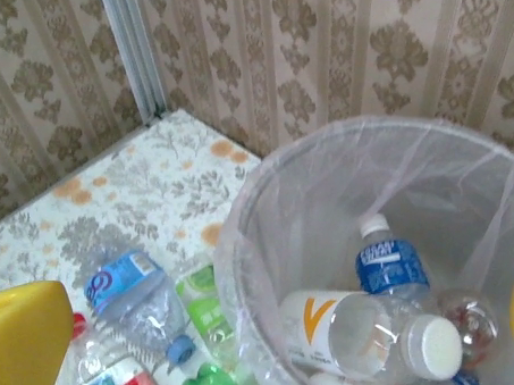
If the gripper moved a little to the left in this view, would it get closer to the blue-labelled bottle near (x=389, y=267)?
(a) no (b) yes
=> (a)
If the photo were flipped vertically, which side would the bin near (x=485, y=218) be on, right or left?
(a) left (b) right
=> (b)
